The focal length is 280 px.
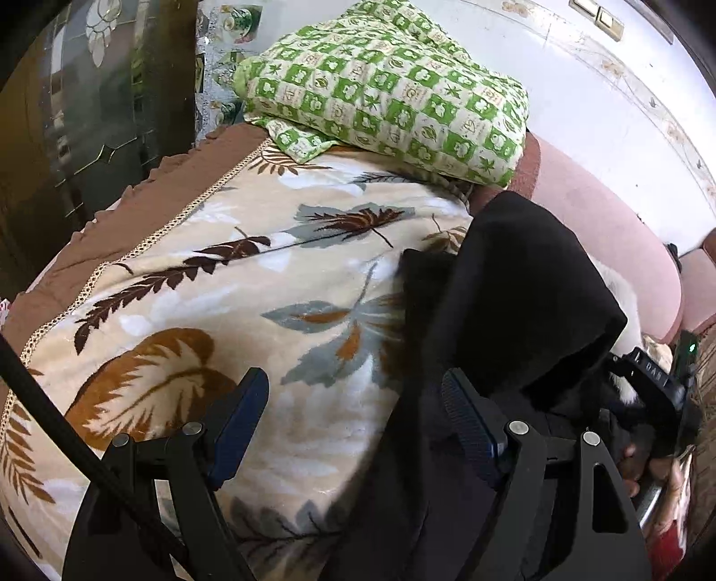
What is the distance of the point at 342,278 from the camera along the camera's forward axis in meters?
0.281

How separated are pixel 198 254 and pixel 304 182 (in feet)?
0.676

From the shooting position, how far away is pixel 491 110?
0.290 meters

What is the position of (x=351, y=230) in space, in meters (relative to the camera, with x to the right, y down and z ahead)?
(-0.006, -0.083, 0.331)

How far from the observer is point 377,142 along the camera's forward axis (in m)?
0.383

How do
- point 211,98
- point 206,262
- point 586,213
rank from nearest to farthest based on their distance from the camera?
point 206,262, point 586,213, point 211,98

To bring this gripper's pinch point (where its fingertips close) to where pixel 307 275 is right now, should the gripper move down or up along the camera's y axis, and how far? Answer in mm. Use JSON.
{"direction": "up", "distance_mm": 57}

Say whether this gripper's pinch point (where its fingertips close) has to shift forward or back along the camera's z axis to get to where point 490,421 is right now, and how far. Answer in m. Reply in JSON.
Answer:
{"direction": "back", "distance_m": 0.059}

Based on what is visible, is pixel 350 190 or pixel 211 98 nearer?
pixel 350 190

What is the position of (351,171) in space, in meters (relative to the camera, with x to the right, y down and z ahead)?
(-0.008, -0.207, 0.415)

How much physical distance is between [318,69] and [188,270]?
0.363m

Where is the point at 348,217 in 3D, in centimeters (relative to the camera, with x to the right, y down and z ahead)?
(-0.9, -9.9, 32.7)

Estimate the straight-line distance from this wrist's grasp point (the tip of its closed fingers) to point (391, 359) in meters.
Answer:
0.111

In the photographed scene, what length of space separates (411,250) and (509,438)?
285 mm

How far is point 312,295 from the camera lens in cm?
25.6

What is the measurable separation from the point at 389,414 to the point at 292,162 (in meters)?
0.398

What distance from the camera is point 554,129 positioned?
48.2cm

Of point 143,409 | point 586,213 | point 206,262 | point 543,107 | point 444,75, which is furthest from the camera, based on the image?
point 543,107

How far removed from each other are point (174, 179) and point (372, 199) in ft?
0.997

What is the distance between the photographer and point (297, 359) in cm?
21.1

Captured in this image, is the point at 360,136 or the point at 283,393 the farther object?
the point at 360,136

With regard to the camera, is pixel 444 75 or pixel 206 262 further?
pixel 444 75

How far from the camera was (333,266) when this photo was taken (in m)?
0.291

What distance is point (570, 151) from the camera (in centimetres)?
49.9

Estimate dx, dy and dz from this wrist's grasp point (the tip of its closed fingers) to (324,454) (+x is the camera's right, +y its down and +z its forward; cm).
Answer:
(-2.2, 7.2, 3.7)

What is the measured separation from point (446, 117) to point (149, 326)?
0.428 metres

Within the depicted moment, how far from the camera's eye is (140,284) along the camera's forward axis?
0.693 feet
